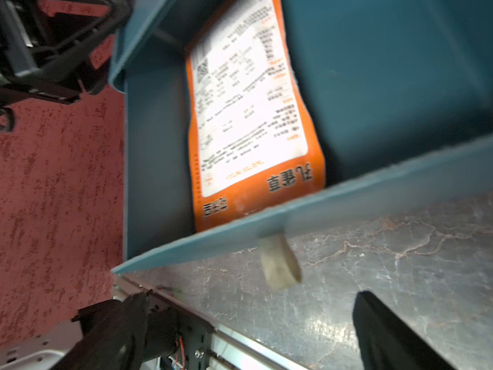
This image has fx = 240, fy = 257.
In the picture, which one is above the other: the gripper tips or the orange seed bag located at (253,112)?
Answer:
the orange seed bag located at (253,112)
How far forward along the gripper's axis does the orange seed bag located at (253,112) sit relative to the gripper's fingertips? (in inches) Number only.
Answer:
3.8
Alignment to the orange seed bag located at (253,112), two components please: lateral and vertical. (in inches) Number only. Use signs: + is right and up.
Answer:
[+0.1, +2.0]
